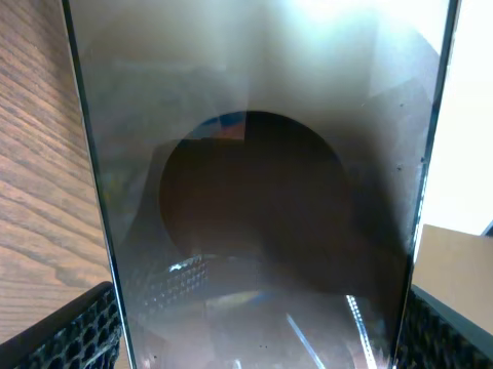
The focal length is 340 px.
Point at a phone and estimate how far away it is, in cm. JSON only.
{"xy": [260, 100], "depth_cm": 7.3}
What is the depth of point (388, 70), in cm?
6.9
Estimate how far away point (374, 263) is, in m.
0.084
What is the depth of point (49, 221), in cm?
23.1
